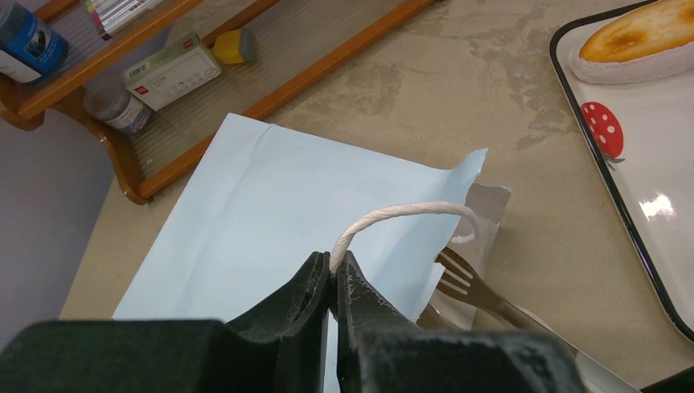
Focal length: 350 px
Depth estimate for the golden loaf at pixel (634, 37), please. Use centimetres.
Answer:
33.9 cm
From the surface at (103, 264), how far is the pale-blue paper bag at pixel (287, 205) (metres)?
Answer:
0.313 m
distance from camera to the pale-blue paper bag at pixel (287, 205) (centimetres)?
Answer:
30.6 cm
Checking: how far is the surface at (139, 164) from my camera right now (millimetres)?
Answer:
480 mm
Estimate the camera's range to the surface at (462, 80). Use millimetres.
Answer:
420 mm
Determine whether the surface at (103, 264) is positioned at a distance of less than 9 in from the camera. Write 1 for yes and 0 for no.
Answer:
0
